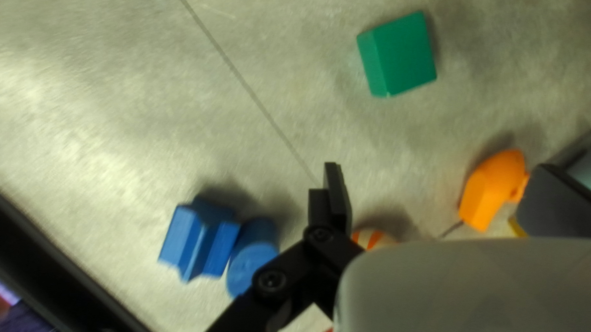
What gripper opening do I need for the green block located at (400, 55)? A rough figure will do.

About 4 cm, judging by the image.

Say how far the blue ridged block located at (196, 237) is from the green block located at (400, 55). A rough figure will do.

Estimated: 16 cm.

